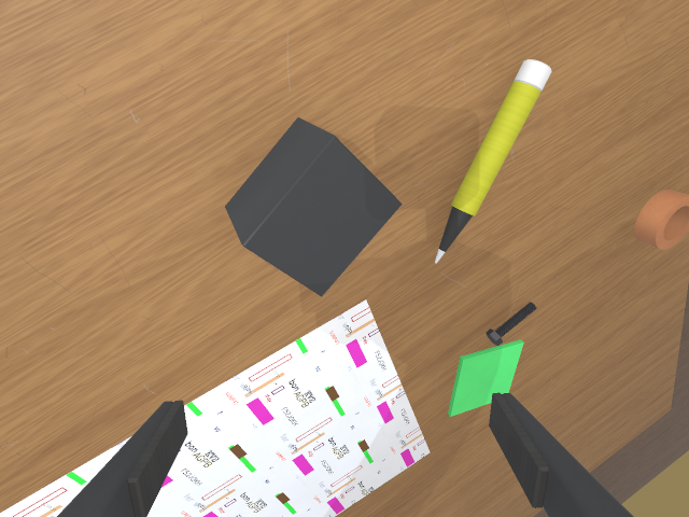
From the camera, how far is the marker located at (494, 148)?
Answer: 24.1 centimetres
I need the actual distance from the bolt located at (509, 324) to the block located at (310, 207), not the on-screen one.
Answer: 23.8 centimetres
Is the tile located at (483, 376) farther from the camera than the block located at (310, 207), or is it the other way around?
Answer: The tile
